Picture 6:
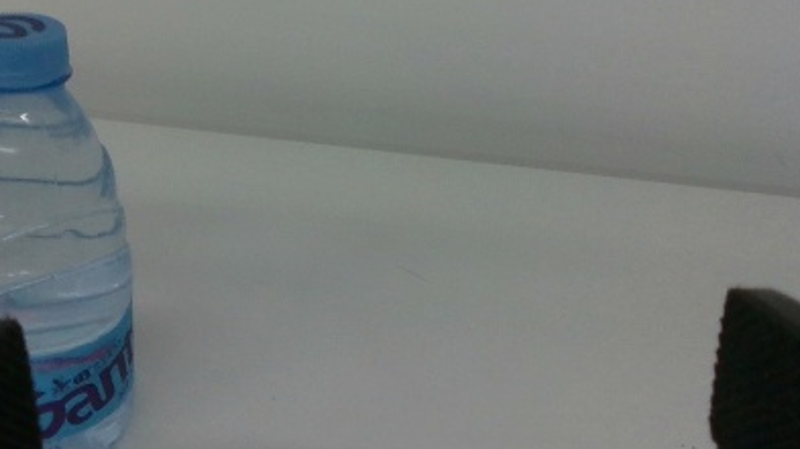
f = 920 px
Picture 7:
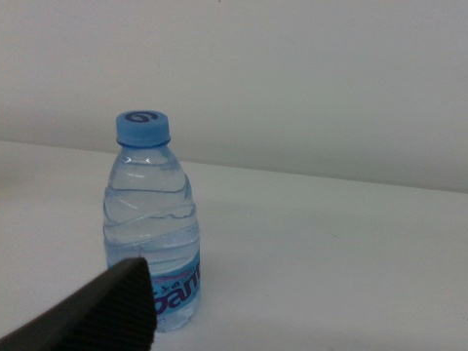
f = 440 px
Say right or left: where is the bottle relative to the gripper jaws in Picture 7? left
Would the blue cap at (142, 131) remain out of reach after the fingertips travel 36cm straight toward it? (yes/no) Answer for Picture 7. no
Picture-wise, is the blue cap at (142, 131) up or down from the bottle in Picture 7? up
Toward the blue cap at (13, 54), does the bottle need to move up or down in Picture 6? up
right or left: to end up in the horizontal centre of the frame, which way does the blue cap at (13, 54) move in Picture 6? right
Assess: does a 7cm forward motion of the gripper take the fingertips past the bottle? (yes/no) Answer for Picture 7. no
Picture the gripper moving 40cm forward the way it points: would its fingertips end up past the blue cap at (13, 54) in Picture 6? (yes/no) yes
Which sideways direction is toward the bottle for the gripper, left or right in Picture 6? left
